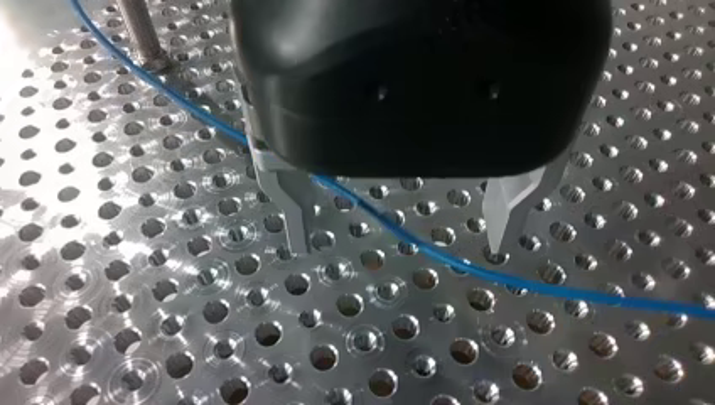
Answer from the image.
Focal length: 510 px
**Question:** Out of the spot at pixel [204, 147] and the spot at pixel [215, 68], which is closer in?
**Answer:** The spot at pixel [204, 147]

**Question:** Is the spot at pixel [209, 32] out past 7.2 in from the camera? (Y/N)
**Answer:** Y

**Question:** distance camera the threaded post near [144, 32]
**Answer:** About 9.2 in

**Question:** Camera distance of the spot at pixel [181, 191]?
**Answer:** About 8.1 in

